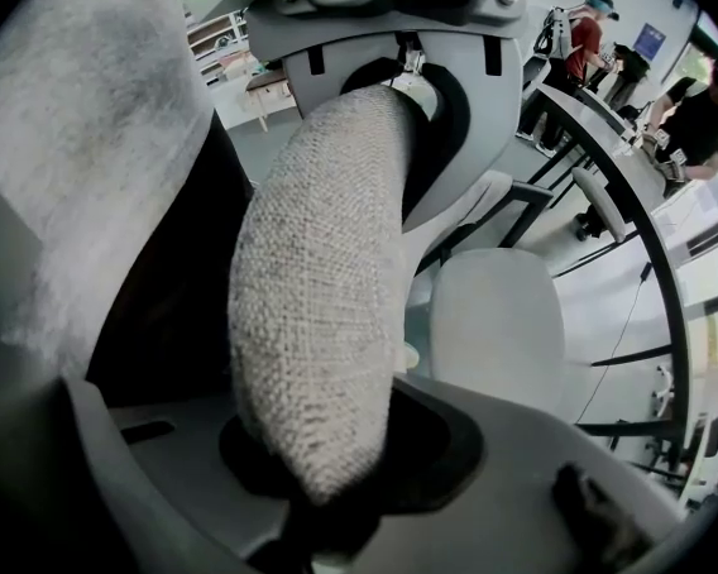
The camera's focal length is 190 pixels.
**What's the range from the camera to the spot at (355, 282)? Roughly is fine.**
Approximately 66mm

**Depth of the spot at (362, 139) from the viewer? Roughly is fine.**
Approximately 59mm

**In the actual world, the spot at (362, 139) is how far from the spot at (355, 282)? Roughly is fine.**
Approximately 53mm

**how far away is the spot at (424, 207) from the camera in this shot
Roughly is fine.**
Approximately 99mm

